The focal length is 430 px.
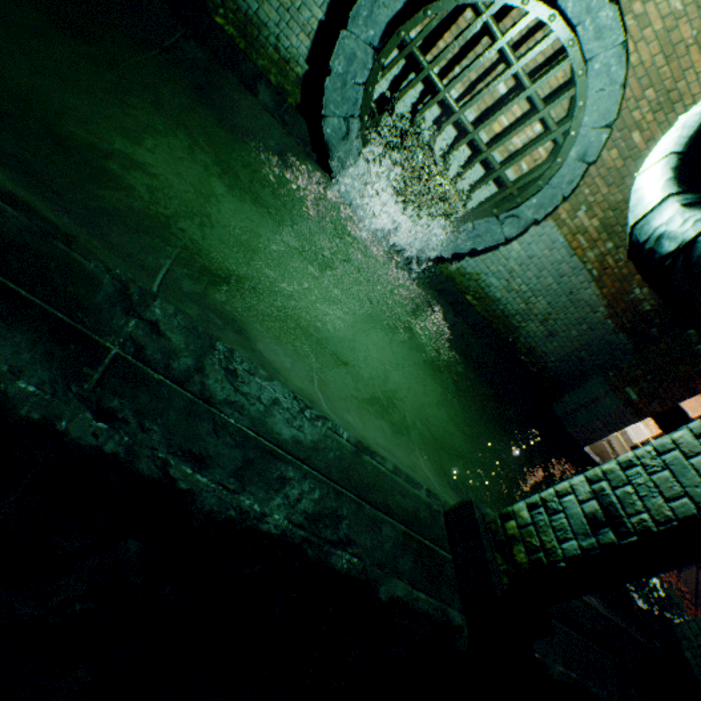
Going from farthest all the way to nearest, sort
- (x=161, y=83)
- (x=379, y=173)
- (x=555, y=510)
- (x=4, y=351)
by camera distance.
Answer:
(x=379, y=173), (x=161, y=83), (x=555, y=510), (x=4, y=351)

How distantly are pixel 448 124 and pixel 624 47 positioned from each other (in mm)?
1884

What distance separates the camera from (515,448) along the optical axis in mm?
6886

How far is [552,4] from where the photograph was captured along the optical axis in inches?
174

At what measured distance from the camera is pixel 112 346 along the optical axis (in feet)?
5.22

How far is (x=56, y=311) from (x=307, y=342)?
2.08 metres

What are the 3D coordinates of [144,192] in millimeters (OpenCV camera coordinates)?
(-1539, -1179, 3145)

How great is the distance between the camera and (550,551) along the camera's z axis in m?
2.32

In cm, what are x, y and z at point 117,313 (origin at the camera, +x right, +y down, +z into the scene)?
(-94, -15, 170)

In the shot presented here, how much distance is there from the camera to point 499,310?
7.20m

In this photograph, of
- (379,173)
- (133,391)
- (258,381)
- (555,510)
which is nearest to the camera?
(133,391)

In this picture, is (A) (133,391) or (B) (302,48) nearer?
(A) (133,391)

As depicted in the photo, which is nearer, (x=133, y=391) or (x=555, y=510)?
(x=133, y=391)

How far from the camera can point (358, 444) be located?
2.51m

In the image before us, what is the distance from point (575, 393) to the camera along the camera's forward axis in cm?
820

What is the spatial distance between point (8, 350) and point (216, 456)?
77 cm

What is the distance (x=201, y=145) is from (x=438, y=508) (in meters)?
3.97

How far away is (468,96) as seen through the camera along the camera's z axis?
17.2 ft

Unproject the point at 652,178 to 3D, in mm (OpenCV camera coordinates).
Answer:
(1897, -1077, 2705)

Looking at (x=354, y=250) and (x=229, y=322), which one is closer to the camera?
(x=229, y=322)

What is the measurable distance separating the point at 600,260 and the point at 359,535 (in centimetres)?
634

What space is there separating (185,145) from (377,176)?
2.55 meters

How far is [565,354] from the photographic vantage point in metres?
7.79
